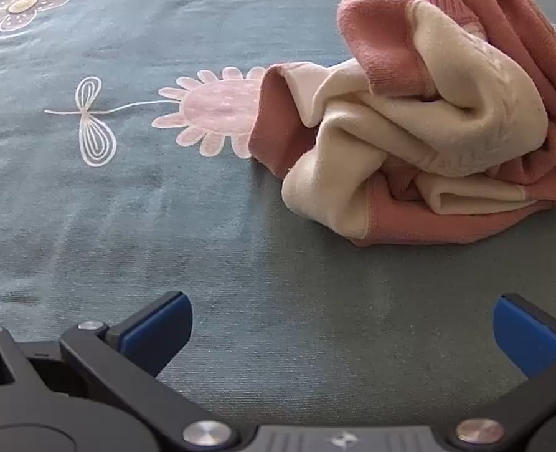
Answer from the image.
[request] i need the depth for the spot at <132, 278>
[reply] I'd estimate 29.6 cm.
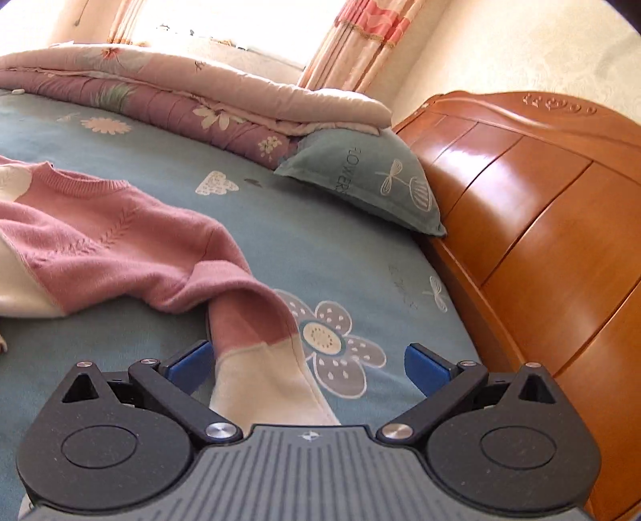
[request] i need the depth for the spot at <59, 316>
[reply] I'd estimate 18.6 cm.
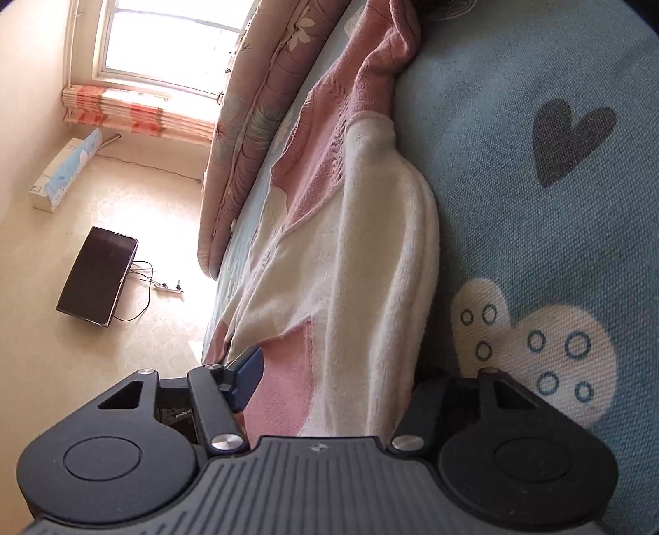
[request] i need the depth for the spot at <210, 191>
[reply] I'd estimate 119.1 cm.
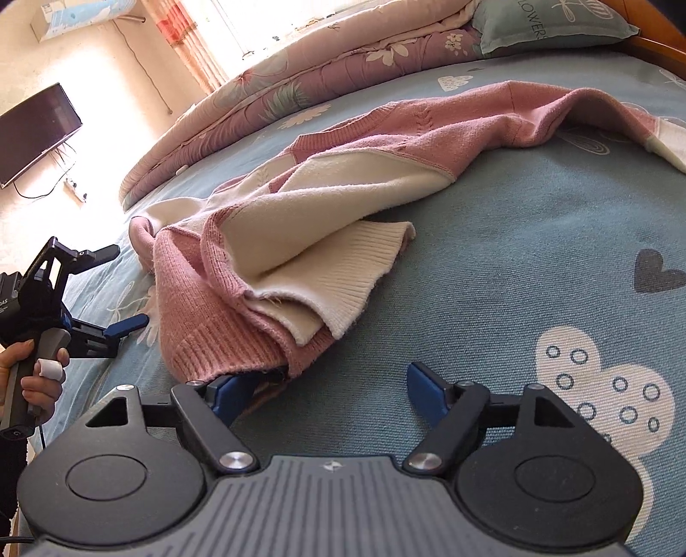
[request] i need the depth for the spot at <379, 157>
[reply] I'd estimate 23.3 cm.
